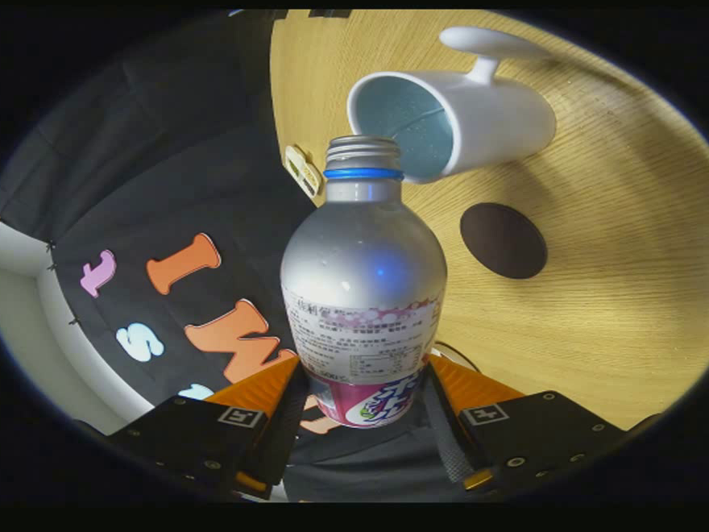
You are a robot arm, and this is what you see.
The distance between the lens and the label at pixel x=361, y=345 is 9.0 cm.
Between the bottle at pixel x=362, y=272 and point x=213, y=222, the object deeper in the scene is point x=213, y=222.
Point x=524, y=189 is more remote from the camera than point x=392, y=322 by 4.9 cm.
